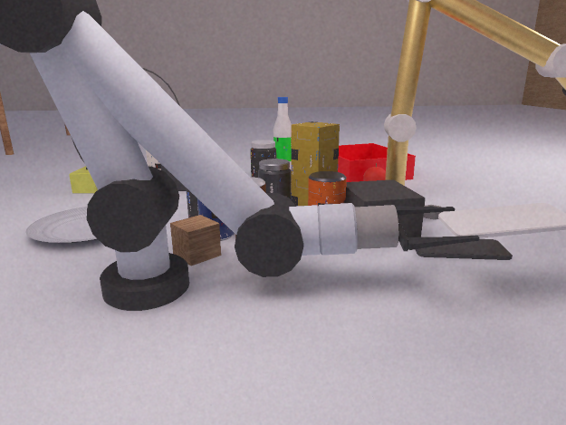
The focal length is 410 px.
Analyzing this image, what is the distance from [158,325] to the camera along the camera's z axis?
1.683ft

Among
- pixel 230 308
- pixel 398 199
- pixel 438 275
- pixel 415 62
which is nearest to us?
pixel 230 308

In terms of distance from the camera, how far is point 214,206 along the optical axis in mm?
542

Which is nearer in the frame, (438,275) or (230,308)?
(230,308)

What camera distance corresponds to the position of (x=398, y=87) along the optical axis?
0.892 meters

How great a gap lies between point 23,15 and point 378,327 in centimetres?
53.6

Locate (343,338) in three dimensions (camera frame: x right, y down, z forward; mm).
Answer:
(72, 150, 486)

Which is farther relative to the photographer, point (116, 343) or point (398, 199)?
point (398, 199)

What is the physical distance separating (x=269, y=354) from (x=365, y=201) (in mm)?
358

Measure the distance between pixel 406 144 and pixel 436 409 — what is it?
651 mm

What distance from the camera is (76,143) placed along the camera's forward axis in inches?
19.84

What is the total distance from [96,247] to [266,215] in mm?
390

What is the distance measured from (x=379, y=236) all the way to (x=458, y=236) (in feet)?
0.326

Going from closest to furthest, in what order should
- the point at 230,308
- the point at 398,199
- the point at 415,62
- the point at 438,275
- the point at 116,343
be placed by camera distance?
the point at 116,343
the point at 230,308
the point at 438,275
the point at 398,199
the point at 415,62

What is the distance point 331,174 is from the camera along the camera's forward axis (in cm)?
80.1

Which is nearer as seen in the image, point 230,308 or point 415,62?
point 230,308

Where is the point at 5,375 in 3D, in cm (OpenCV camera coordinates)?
(-29.2, 17.2, 43.0)

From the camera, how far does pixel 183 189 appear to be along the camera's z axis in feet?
3.589

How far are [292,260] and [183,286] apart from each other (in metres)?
0.162

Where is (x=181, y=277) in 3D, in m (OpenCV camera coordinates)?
(-0.142, 0.091, 0.570)

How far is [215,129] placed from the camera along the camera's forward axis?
231.9cm

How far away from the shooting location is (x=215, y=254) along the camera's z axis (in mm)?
699

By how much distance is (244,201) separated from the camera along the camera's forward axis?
1.766 feet
